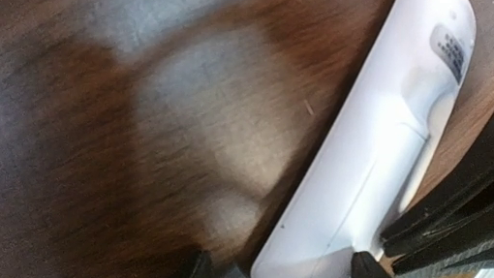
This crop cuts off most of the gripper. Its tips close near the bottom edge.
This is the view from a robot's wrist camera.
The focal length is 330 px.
Operator: What about the small silver label located at [447, 46], within 200 mm of the jaw tips? Reply YES or NO.
Robot: YES
